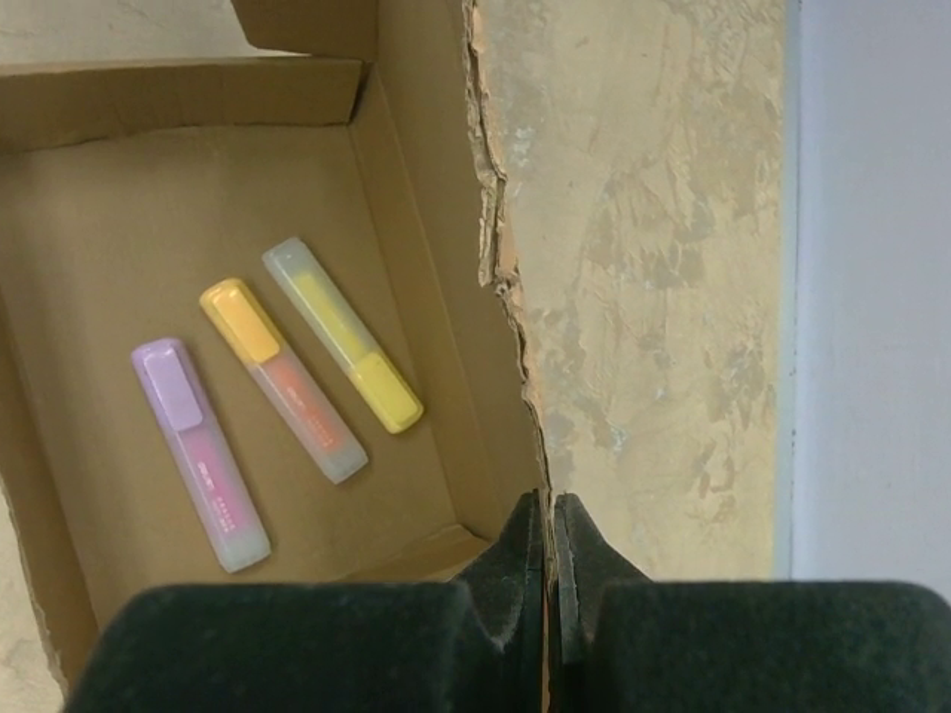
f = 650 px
In this picture, the purple highlighter located at (x=161, y=357) is positioned, with respect to the yellow highlighter located at (x=305, y=282), to the left.
Relative to the orange highlighter located at (x=231, y=305), the box located at (x=116, y=177) is, in the camera's directions, 52 millimetres left, 61 millimetres up and 8 millimetres back.
